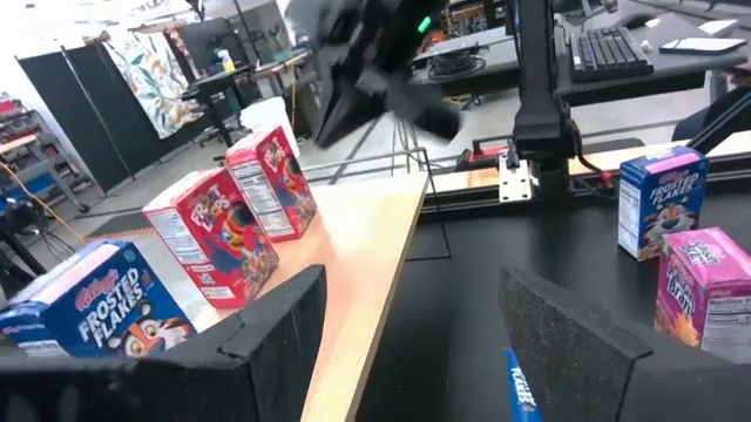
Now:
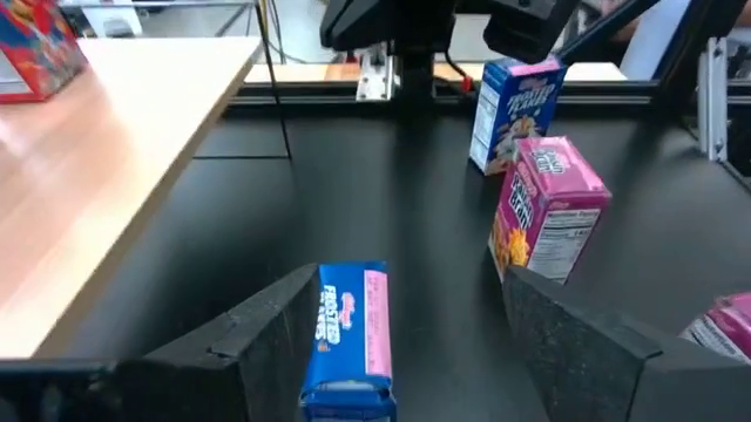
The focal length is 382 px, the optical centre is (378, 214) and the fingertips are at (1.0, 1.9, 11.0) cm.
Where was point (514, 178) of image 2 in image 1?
[669, 268]
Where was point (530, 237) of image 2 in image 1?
[697, 322]
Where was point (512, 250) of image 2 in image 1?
[680, 334]
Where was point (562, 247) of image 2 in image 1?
[738, 332]
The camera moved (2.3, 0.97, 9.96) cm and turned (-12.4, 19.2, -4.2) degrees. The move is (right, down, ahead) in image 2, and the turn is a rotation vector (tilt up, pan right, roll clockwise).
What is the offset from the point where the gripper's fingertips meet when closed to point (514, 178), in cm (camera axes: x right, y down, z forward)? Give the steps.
Same point in image 1: (669, 268)
Lens distortion: small
Corrected for the turn = (669, 268) rotated by (12.4, -19.2, 4.2) degrees = (500, 196)
Disparity in y = 196 - 178 = 18 px
Pixels from centre = 196 - 214 = -18 px
Depth = (focal length * move down - pixels from centre * move ahead) / disparity = (382 * 0.97 - (-18) * 9.96) / 18 = (370.54 - (-179.28)) / 18 = 549.82 / 18 = 30.5 cm
Right of the camera = (x - centre x) * depth / focal length = (514 - 378) * 30.5 / 382 = 10.9 cm
Down from the camera = (y - centre y) * depth / focal length = (178 - 214) * 30.5 / 382 = -2.9 cm
Offset = (right, down, depth) - fingertips = (10.9, -2.9, 30.5) - (1.0, 1.9, 11.0) = (9.9, -4.8, 19.5) cm
Between the fingers? no
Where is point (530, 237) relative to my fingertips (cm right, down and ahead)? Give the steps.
Same point in image 1: (697, 322)
Lens distortion: small, but there's too little parallax to triangulate reliably
Estimated depth: about 26.8 cm
Right of the camera = (x - centre x) * depth / focal length = (530 - 378) * 26.8 / 382 = 10.7 cm
Down from the camera = (y - centre y) * depth / focal length = (237 - 214) * 26.8 / 382 = 1.6 cm
Offset = (right, down, depth) - fingertips = (10.7, 1.6, 26.8) - (1.0, 1.9, 11.0) = (9.7, -0.3, 15.8) cm
Between the fingers? no
